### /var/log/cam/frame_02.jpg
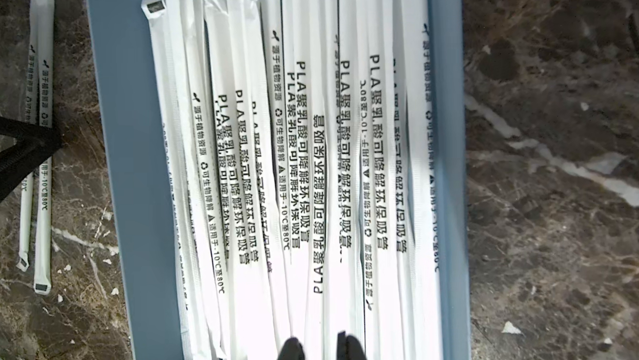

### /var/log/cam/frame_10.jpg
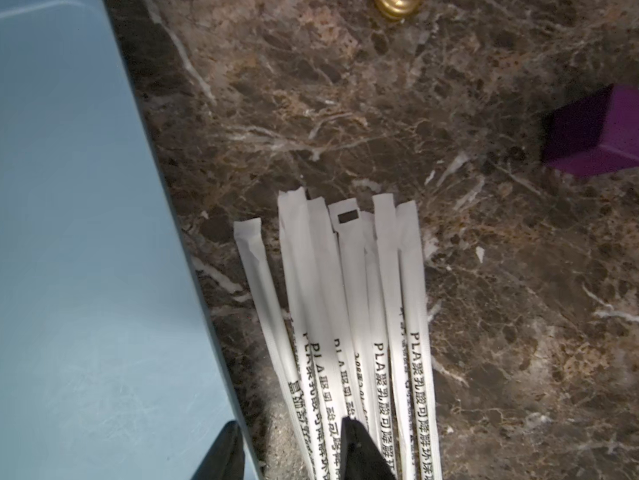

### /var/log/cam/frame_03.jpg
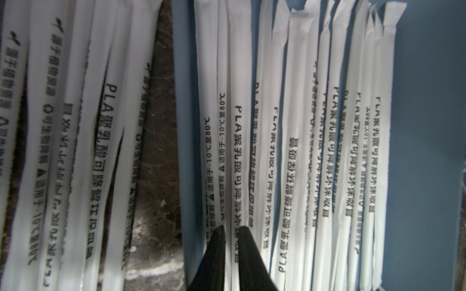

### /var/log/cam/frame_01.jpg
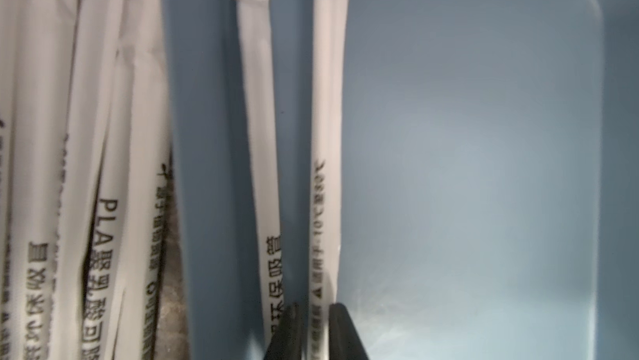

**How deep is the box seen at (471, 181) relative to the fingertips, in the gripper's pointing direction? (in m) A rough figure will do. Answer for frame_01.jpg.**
About 0.03 m.

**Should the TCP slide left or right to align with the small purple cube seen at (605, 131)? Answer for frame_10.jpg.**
For the small purple cube seen at (605, 131), it's right.

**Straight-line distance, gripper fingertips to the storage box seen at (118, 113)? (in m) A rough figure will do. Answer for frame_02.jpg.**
I estimate 0.17 m.

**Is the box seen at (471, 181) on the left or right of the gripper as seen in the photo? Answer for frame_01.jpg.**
Right.

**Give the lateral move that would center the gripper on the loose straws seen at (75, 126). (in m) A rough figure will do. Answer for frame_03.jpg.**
About 0.08 m to the left.

